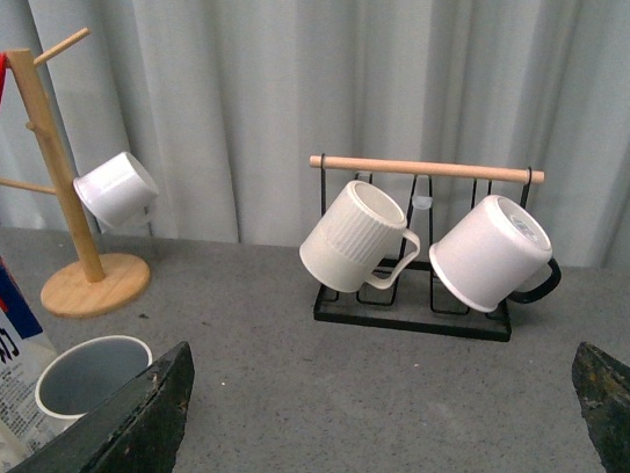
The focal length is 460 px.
How far from the camera would you say the spot at (402, 353) is?
The spot at (402, 353) sits about 49.0 cm away.
Is the spot at (508, 103) set back farther from the camera than the spot at (410, 380)? Write 1 for yes and 0 for no.
1
So how much further back is the spot at (345, 339) than the spot at (391, 414), then?
Approximately 9.2 cm.
Would the spot at (58, 390) be more than 48 cm from the camera in this shot? Write 1 for yes and 0 for no.
0
How much distance separates the camera from the spot at (272, 56)?
Looks like 55.8 cm.
Next, the distance between the spot at (345, 339) and the spot at (508, 103).
About 34.4 cm.
From the spot at (402, 353), how far is the spot at (58, 390)?
Straight line: 31.9 cm.
The spot at (410, 380) from the spot at (272, 56), distance?
Around 40.1 cm, point to point.
